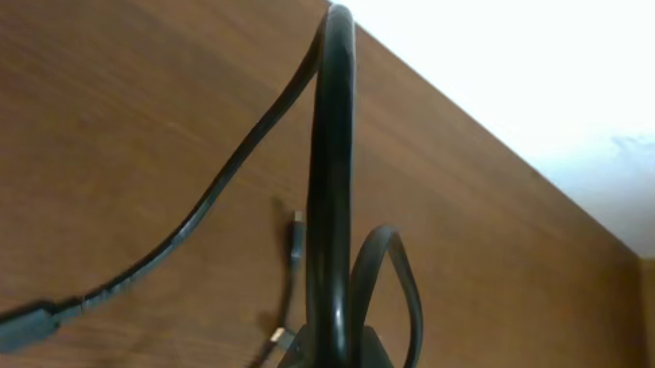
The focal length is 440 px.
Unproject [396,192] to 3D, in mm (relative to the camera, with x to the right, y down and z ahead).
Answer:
(81, 10, 507)

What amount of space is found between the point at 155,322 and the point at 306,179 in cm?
18.6

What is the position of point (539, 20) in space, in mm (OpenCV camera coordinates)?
(233, -179, 472)

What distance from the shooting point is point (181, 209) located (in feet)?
1.16

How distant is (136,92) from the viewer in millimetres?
356

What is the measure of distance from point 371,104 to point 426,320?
0.26 metres

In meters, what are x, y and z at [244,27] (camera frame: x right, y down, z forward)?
(-0.080, -0.152, 0.433)

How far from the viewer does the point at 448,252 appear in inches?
21.14

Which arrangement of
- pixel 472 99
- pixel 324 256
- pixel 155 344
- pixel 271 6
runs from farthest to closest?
pixel 472 99 → pixel 271 6 → pixel 155 344 → pixel 324 256

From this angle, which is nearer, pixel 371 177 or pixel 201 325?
pixel 201 325

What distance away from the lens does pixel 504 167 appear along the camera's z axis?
0.66 metres

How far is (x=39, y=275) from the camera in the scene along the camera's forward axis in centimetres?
28.8

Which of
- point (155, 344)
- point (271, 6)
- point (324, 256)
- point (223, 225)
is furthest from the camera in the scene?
point (271, 6)

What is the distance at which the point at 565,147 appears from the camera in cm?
65.4

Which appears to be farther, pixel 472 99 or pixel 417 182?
pixel 472 99

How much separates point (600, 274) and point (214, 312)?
0.74 metres

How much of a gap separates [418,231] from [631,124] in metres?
0.34

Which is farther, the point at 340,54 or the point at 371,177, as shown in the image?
the point at 371,177

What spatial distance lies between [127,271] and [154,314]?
0.04m

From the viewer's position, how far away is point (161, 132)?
0.36 meters

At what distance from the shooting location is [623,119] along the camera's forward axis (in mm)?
572

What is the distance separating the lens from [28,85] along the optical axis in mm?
312

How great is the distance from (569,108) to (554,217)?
22.5 centimetres
